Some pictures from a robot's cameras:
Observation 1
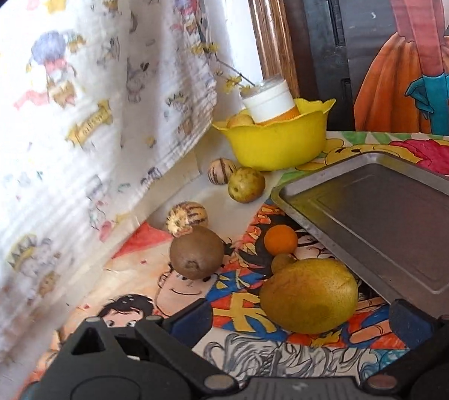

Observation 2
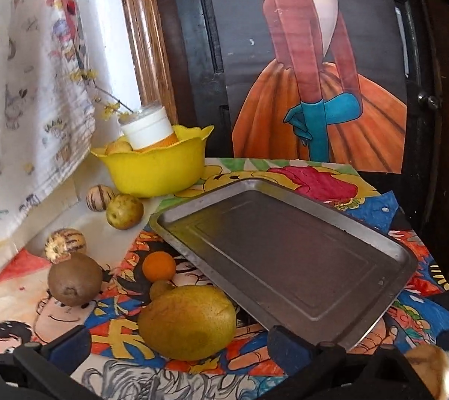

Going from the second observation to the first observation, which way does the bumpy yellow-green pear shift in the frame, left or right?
Right

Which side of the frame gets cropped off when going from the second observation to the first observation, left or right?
Right

